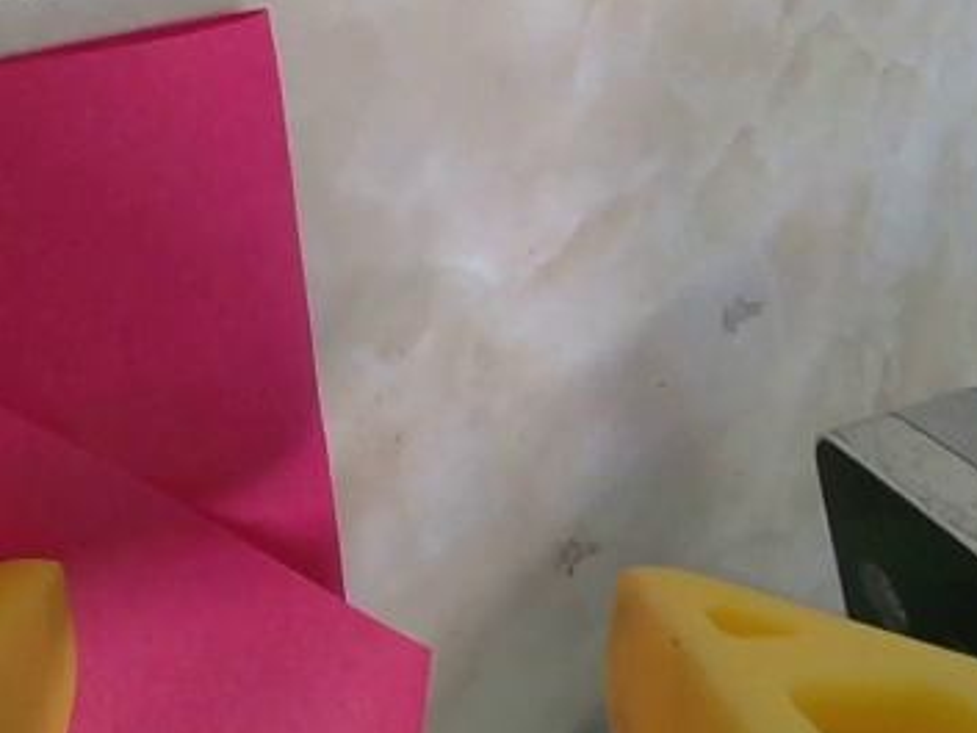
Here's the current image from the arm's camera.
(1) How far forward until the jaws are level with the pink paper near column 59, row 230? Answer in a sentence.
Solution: Along the tool axis, the pink paper near column 59, row 230 sits beyond the tool tip by 1.1 cm.
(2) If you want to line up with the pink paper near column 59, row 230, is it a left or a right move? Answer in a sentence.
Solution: The lateral correction needed for the pink paper near column 59, row 230 is to the left.
